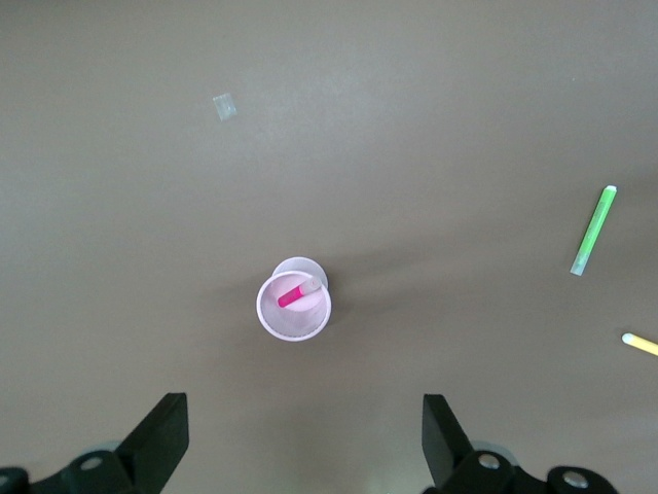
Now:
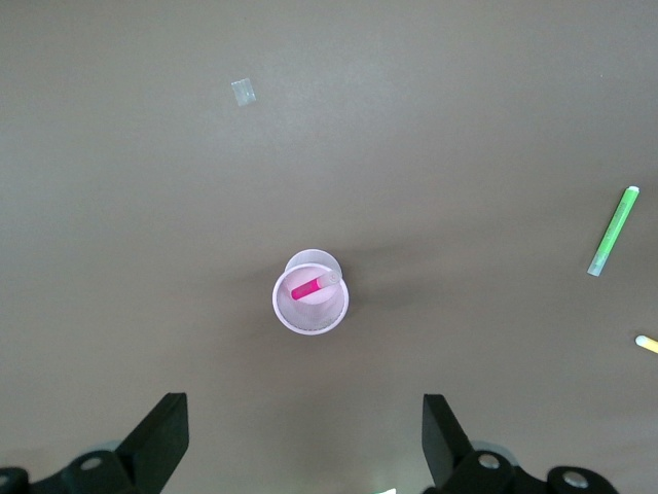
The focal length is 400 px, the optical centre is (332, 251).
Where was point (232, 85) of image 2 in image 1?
[214, 101]
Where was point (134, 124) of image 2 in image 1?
[120, 140]
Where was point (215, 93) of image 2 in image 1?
[197, 108]
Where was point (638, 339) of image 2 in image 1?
[625, 336]
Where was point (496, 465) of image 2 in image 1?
on the gripper
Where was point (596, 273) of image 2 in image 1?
[579, 272]
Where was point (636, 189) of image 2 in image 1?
[614, 189]
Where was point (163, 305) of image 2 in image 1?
[154, 316]
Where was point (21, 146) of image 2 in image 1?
[12, 166]
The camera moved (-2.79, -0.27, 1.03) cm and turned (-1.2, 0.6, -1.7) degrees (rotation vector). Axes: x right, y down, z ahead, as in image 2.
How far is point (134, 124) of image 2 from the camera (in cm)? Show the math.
Match in image 1: (120, 140)
Lens distortion: small
Corrected for the turn = (120, 140) rotated by (1.2, -0.6, 1.7) degrees = (117, 124)
Disparity in x = 117 - 134 = -17 px
Pixels from centre = 117 - 332 = -215 px
Depth = (focal length × move right - pixels from centre × move ahead) / disparity = (400 × (-2.79) - (-215) × 1.03) / (-17) = (-1116 - (-221.45)) / (-17) = -894.55 / (-17) = 52.6 cm
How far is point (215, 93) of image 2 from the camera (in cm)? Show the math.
Match in image 1: (197, 108)
Lens distortion: small
Corrected for the turn = (197, 108) rotated by (1.2, -0.6, 1.7) degrees = (196, 94)
Disparity in x = 196 - 215 = -19 px
Pixels from centre = 196 - 332 = -136 px
Depth = (focal length × move right - pixels from centre × move ahead) / disparity = (400 × (-2.79) - (-136) × 1.03) / (-19) = (-1116 - (-140.08)) / (-19) = -975.92 / (-19) = 51.4 cm
